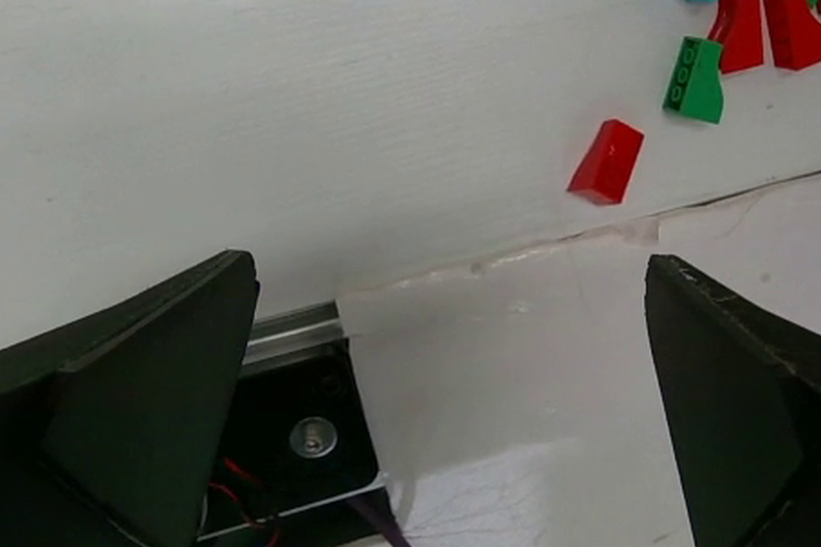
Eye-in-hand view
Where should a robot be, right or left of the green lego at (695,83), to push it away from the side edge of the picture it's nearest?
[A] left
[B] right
[B]

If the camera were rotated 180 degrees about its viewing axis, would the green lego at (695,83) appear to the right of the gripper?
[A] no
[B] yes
[A]

